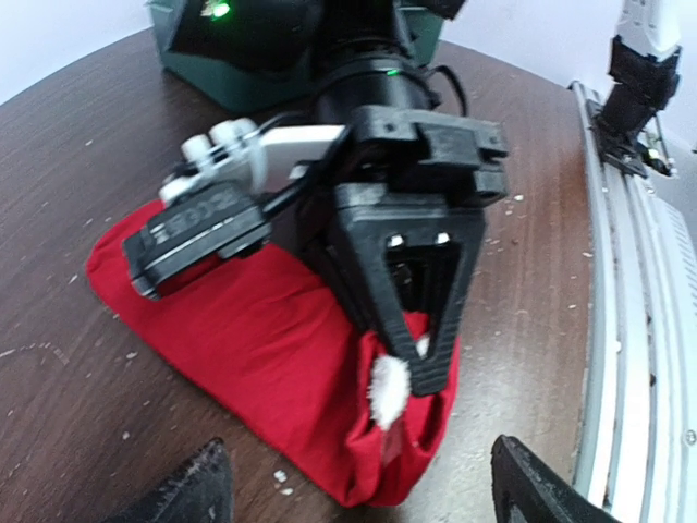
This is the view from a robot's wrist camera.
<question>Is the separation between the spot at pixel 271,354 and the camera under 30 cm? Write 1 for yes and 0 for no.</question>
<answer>1</answer>
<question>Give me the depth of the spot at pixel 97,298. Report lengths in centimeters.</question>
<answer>16.6 cm</answer>
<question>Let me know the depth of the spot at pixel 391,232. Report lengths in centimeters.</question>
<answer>13.2 cm</answer>
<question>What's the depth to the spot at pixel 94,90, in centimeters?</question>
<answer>31.4 cm</answer>
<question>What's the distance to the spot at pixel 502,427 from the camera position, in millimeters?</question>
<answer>153 mm</answer>
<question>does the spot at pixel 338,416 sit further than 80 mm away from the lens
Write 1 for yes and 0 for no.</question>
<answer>1</answer>
